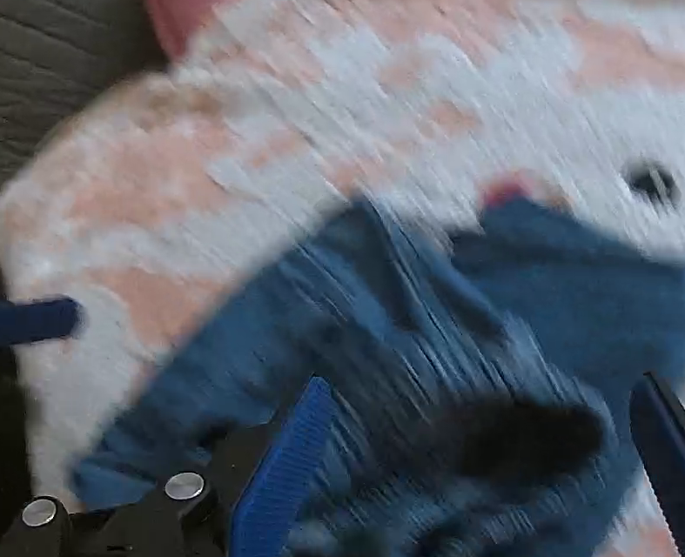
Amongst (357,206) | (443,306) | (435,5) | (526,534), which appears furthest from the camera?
(435,5)

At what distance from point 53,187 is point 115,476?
432 mm

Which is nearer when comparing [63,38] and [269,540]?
[269,540]

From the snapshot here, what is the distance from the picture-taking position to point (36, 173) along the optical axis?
1.863 feet

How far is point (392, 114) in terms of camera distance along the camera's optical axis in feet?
1.258

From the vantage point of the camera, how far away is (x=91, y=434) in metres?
0.271

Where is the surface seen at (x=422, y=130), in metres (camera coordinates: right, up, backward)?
(0.053, 0.101, -0.353)

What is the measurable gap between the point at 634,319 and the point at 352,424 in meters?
0.107

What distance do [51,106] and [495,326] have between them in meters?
0.771

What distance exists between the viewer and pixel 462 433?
0.145 meters

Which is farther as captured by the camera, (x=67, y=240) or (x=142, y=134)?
(x=142, y=134)

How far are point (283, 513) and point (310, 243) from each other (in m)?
0.157

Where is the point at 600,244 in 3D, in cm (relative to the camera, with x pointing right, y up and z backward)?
(10.1, 1.3, -19.5)

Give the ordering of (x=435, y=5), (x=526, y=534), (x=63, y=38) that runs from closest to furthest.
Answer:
1. (x=526, y=534)
2. (x=435, y=5)
3. (x=63, y=38)

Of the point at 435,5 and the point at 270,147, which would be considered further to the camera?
the point at 435,5

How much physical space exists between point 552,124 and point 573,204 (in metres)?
0.079

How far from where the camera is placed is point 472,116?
34.4cm

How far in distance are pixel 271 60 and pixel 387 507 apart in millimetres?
501

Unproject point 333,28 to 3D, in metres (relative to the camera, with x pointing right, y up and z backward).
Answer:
(-0.020, 0.274, -0.551)

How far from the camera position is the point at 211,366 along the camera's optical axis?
20.3 cm

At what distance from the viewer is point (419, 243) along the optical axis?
20.0 cm

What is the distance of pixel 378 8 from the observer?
0.550 m

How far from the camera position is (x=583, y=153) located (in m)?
0.275
